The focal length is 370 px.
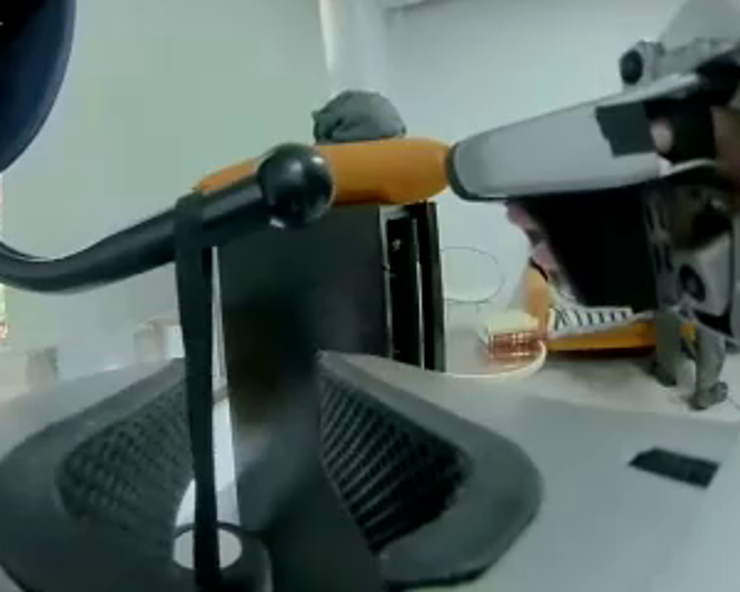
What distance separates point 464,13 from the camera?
245.4 cm

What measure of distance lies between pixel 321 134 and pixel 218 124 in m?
0.47

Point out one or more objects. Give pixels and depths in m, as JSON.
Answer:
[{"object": "low hook", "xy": [90, 260], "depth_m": 0.076}]

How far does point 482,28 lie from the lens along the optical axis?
8.075ft

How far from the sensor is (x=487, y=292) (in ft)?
9.90

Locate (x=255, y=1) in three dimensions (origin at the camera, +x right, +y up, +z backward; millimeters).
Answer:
(-407, 1181, -1140)

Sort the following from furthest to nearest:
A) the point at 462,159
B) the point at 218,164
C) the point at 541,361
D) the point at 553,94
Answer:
the point at 553,94 > the point at 541,361 > the point at 218,164 > the point at 462,159

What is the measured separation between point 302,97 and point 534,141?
1679mm

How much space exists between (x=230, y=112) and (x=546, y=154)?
1.19m

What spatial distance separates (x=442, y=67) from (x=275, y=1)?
1.71 metres

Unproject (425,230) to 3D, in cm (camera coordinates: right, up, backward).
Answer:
(14.3, 16.0, -96.0)

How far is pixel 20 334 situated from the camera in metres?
0.52

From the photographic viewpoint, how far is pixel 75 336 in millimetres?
633

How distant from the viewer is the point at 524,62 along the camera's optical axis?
2466 mm

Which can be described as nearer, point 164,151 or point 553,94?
point 164,151

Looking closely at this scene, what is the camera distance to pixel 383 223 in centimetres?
64.3

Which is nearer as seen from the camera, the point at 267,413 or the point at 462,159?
the point at 462,159

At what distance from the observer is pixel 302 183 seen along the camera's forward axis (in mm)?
83
